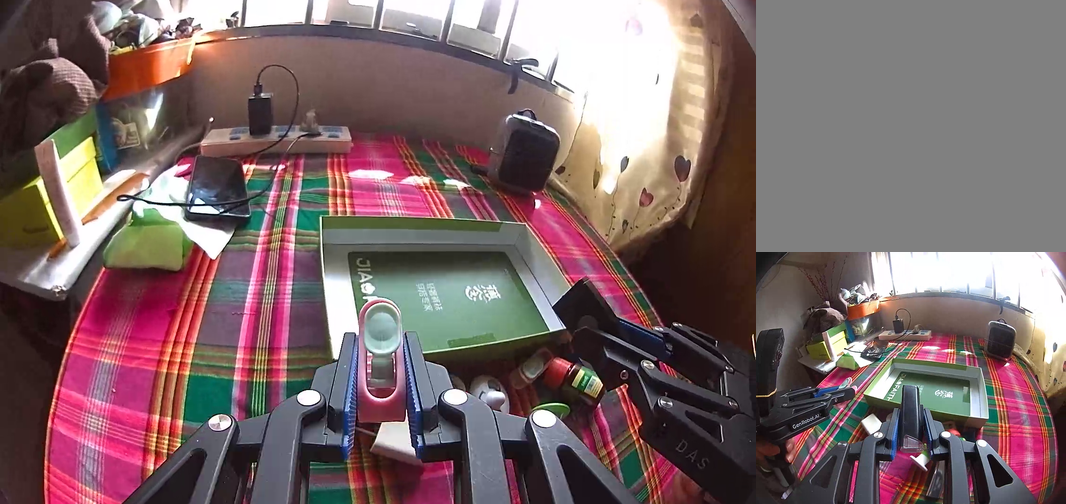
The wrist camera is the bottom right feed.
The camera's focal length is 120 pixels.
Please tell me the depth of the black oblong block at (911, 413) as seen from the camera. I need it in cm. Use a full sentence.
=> From the viewpoint of this photo, the black oblong block at (911, 413) is 10.2 cm away.
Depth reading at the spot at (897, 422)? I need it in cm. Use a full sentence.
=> Looking through the camera, the spot at (897, 422) is about 9.5 cm away.
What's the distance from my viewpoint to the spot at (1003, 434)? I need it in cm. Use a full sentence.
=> Seen from the camera, the spot at (1003, 434) lies at a depth of 15.7 cm.
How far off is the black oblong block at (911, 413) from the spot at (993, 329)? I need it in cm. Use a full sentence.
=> The segment joining the spot at (993, 329) and the black oblong block at (911, 413) has a length of 39.9 cm.
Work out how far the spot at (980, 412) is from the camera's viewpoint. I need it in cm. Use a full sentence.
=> The z-distance from the camera to the spot at (980, 412) is 20.5 cm.
